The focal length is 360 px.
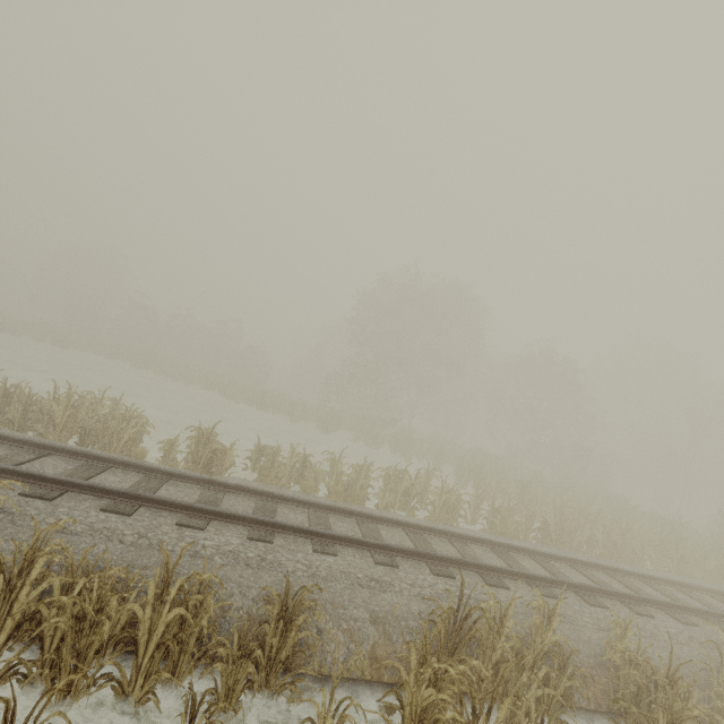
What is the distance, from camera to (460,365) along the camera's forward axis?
28.0 m

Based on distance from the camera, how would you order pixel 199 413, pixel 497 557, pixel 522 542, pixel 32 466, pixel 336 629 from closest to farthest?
pixel 336 629 → pixel 32 466 → pixel 497 557 → pixel 522 542 → pixel 199 413

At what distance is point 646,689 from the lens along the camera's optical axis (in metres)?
5.16

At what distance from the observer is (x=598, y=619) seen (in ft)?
24.1

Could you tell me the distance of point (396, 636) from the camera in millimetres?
5438

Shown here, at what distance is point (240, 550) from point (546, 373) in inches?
1228

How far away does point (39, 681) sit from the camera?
12.5ft

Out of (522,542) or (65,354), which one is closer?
(522,542)

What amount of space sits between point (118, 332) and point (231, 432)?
94.5 feet

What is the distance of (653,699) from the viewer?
511cm

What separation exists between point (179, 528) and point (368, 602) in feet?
11.2

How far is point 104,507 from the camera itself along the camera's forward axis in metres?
6.10

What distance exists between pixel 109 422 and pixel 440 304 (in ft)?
83.8

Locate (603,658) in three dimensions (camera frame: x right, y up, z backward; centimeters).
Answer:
(393, -483, -589)

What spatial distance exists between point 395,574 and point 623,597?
5916 millimetres

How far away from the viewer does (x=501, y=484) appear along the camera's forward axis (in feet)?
58.3

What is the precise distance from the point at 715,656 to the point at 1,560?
39.8 ft

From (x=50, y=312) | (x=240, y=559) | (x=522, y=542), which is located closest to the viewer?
(x=240, y=559)

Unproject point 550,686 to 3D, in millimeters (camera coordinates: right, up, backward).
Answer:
(2787, -4795, -5355)

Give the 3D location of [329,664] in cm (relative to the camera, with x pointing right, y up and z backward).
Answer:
(-44, -414, -496)

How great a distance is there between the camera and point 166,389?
92.7 ft

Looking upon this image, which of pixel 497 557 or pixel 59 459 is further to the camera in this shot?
pixel 497 557

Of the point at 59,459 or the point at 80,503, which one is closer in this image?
the point at 80,503
